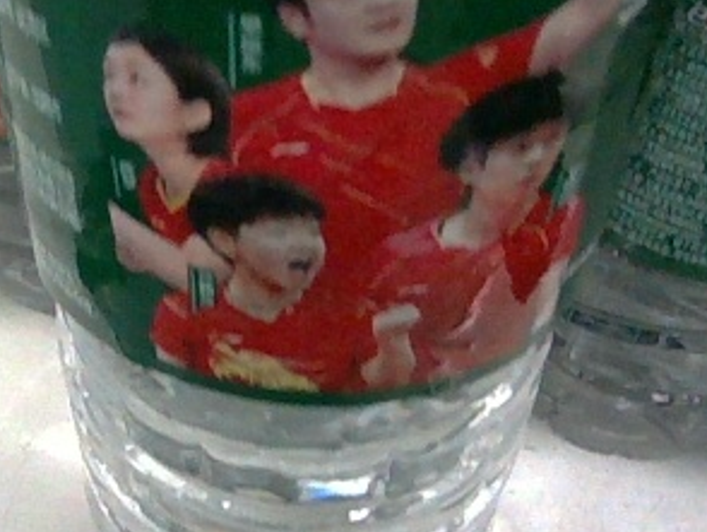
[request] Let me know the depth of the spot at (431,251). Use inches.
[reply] 2.9 inches
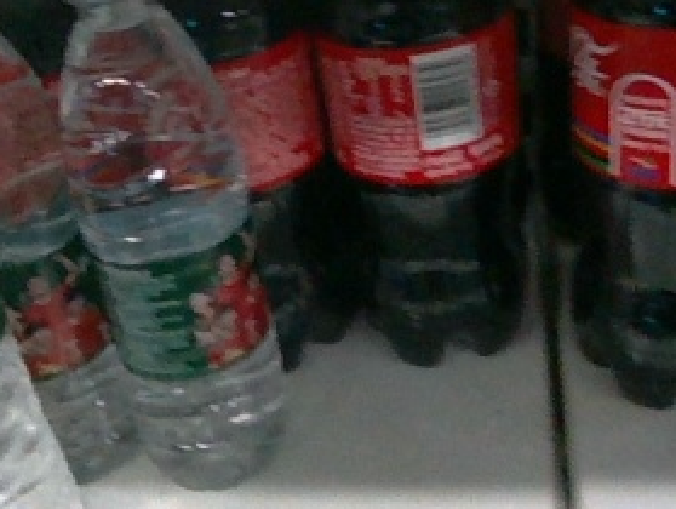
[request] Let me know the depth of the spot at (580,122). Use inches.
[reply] 13.9 inches
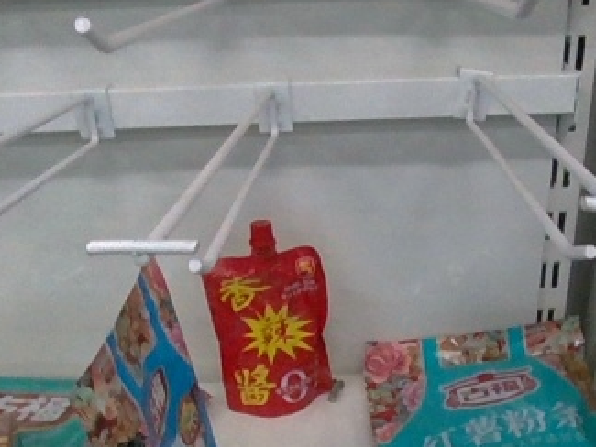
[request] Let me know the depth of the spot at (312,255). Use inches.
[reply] 23.4 inches
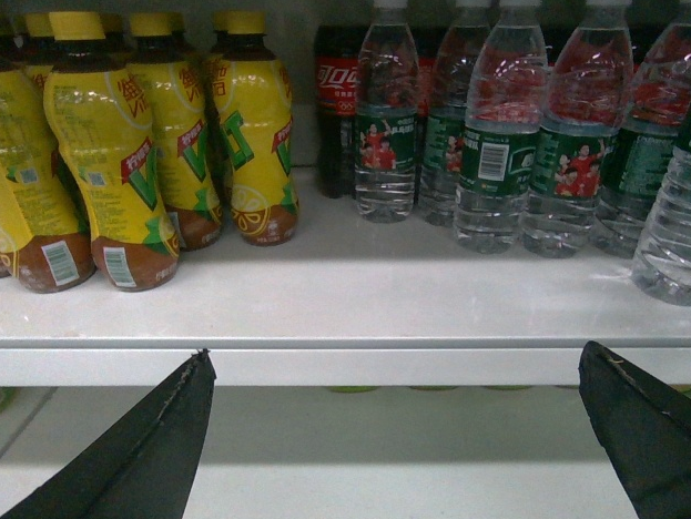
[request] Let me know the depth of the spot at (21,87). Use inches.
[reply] 12.4 inches
